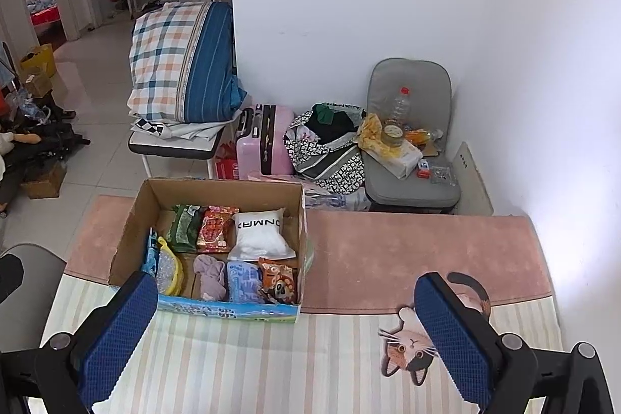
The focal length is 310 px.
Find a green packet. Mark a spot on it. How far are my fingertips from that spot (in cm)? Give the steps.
Where the fingertips would meet: at (288, 269), depth ≈ 12.9 cm
Green packet: at (181, 237), depth ≈ 59.6 cm
Ahead = object depth - fingertip depth = 59.6 - 12.9 = 46.7 cm
Right of the fingertips ≈ -21.0 cm
Down from the fingertips ≈ 7.2 cm
Distance = √(ahead² + right² + down²) = √(46.7² + (-21.0)² + 7.2²) = 51.7 cm
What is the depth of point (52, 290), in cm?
54.3
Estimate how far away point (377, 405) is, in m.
0.43
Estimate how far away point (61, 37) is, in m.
3.32
